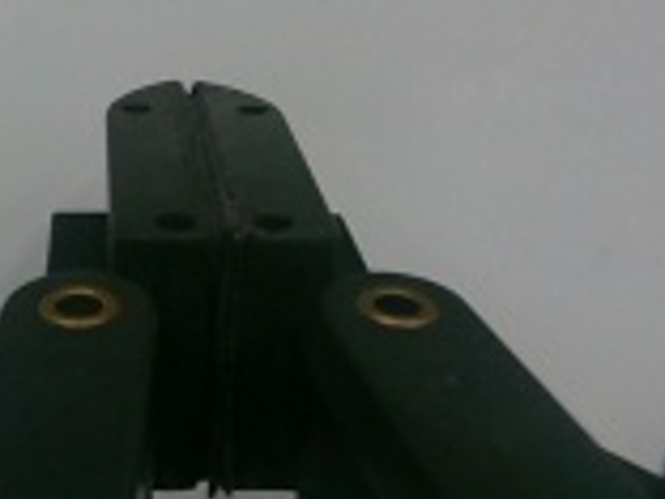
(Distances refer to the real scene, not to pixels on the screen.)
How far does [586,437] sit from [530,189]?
91 millimetres

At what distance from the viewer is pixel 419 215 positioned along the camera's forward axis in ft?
0.494

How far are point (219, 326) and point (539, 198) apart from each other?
3.33 inches

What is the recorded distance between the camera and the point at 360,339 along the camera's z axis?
76 mm

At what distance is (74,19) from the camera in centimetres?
15.8

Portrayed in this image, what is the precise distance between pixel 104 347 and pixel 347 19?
0.365 feet

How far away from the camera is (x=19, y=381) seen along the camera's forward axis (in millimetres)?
65

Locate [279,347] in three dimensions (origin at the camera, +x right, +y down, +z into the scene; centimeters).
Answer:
(-0.5, 0.9, 8.5)

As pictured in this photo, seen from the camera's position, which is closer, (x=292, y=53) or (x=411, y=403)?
(x=411, y=403)

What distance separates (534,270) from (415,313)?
7.1cm

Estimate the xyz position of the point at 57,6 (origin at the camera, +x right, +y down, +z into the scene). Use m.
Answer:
(-0.049, -0.044, 0.159)

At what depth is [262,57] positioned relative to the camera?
16.1 cm

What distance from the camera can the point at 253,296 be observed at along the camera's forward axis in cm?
8.3

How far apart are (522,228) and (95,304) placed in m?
0.090

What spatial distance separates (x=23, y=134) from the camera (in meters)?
0.145

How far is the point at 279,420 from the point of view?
8.7cm

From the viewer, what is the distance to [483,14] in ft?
0.571

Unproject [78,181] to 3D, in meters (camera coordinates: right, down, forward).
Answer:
(-0.040, -0.011, 0.142)

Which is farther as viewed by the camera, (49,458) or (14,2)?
(14,2)

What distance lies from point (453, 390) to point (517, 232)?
0.275 ft
